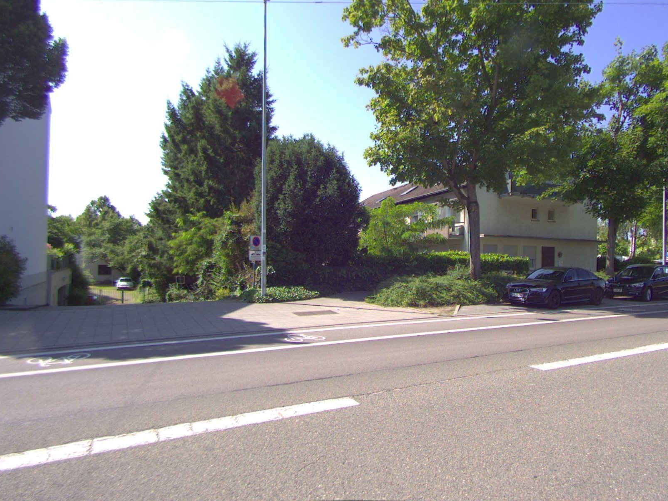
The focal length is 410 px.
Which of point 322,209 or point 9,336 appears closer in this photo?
point 9,336

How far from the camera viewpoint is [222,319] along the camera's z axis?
10.5 meters

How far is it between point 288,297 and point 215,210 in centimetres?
1739

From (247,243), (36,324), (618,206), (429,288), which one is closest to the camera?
(36,324)

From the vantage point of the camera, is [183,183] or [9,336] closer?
[9,336]

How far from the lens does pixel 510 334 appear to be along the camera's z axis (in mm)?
7986

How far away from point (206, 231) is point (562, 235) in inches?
1014

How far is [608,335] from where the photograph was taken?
7.75m

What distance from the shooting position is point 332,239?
678 inches

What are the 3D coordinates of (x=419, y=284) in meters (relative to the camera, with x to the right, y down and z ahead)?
(3.05, 1.16, 14.50)

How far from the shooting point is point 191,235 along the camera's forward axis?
89.1 feet

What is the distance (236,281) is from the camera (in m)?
22.9

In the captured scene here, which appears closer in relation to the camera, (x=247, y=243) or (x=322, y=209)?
(x=322, y=209)

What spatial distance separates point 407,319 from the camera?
10.6 meters

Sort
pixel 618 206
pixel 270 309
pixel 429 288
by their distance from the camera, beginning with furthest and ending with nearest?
pixel 618 206 > pixel 429 288 > pixel 270 309

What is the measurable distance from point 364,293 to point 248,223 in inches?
231

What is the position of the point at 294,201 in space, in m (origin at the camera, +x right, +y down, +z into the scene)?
(-1.51, -1.80, 15.91)

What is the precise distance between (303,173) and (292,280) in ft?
14.0

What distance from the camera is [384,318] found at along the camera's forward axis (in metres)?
10.9

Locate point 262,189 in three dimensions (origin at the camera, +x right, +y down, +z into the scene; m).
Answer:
(-2.93, -2.41, 17.20)

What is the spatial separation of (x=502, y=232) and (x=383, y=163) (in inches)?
540

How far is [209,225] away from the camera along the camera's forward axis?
25.1 m

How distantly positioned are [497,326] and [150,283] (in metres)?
44.1
